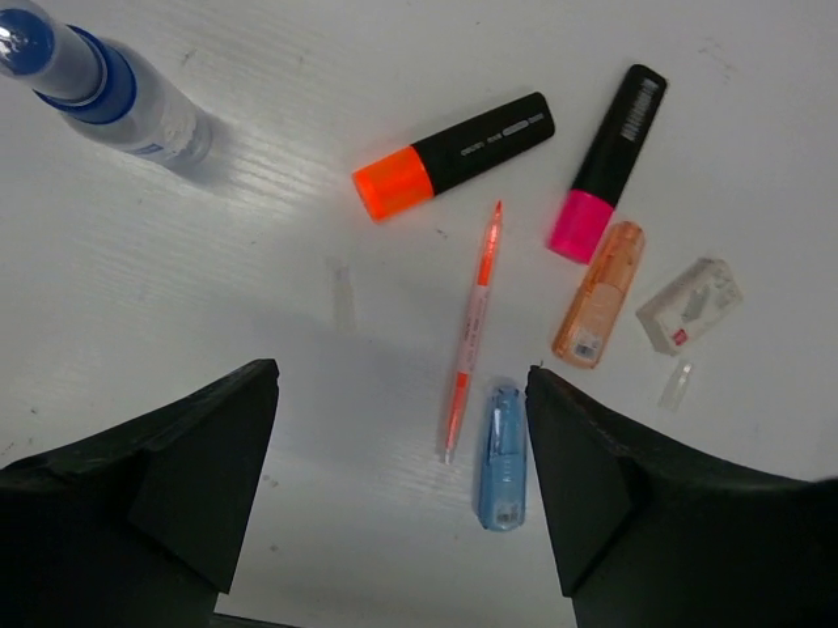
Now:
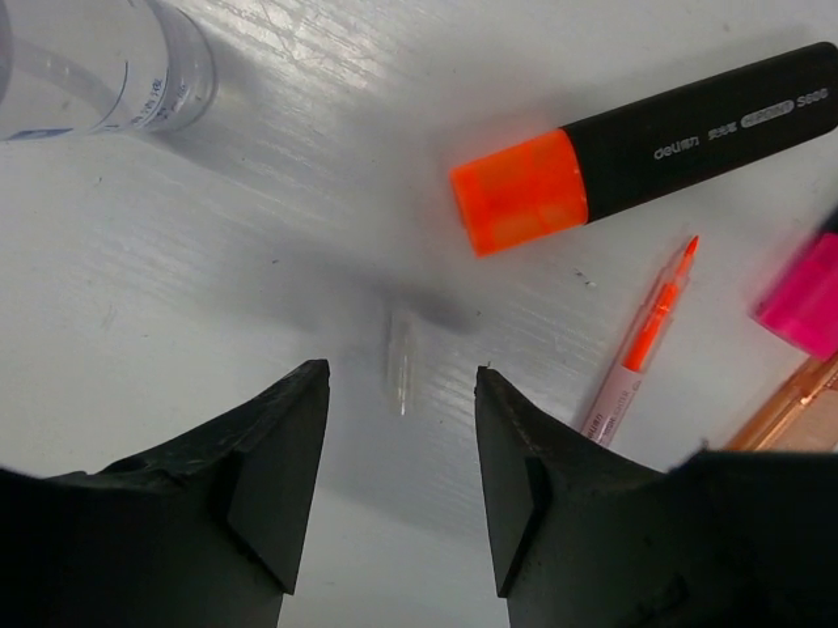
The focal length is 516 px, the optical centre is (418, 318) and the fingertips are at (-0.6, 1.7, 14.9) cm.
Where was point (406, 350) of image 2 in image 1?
[343, 289]
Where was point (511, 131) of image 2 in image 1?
[384, 152]
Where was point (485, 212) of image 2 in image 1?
[375, 196]
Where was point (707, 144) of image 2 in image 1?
[488, 146]
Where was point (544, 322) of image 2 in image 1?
[424, 262]
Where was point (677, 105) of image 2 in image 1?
[468, 126]
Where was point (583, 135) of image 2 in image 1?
[422, 147]
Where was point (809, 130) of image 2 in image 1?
[541, 135]
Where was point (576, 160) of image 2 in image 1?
[421, 161]
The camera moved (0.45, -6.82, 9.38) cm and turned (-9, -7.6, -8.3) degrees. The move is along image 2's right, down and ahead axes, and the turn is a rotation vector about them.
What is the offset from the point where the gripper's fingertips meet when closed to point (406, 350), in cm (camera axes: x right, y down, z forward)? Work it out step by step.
In image 1: (343, 289)
Lens distortion: small
With the camera's turn undone = (343, 289) rotated by (9, 7.6, 8.3) degrees = (422, 201)
Disparity in y = 201 - 350 = -149 px
Pixels from centre = 201 - 318 = -117 px
Depth = (focal length * move down - pixels from centre * move ahead) / disparity = (516 * (-6.82) - (-117) * 9.38) / (-149) = (-3519.12 - (-1097.46)) / (-149) = -2421.66 / (-149) = 16.3 cm
Right of the camera = (x - centre x) * depth / focal length = (406 - 418) * 16.3 / 516 = -0.4 cm
Down from the camera = (y - centre y) * depth / focal length = (350 - 318) * 16.3 / 516 = 1.0 cm
From the fingertips = (right, down, depth) - fingertips = (-0.4, 1.0, 16.3) - (-0.6, 1.7, 14.9) = (0.2, -0.7, 1.4) cm
Between the fingers? maybe
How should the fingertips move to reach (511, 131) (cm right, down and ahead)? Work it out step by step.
In image 1: (384, 152)
Lens distortion: small
With the camera's turn undone = (384, 152) rotated by (9, 7.6, 8.3) degrees = (485, 58)
Disparity in y = 58 - 131 = -73 px
Pixels from centre = 58 - 318 = -260 px
Depth = (focal length * move down - pixels from centre * move ahead) / disparity = (516 * (-6.82) - (-260) * 9.38) / (-73) = (-3519.12 - (-2438.8)) / (-73) = -1080.32 / (-73) = 14.8 cm
Right of the camera = (x - centre x) * depth / focal length = (511 - 418) * 14.8 / 516 = 2.7 cm
Down from the camera = (y - centre y) * depth / focal length = (131 - 318) * 14.8 / 516 = -5.4 cm
From the fingertips = (right, down, depth) - fingertips = (2.7, -5.4, 14.8) - (-0.6, 1.7, 14.9) = (3.3, -7.1, -0.1) cm
Between the fingers? no
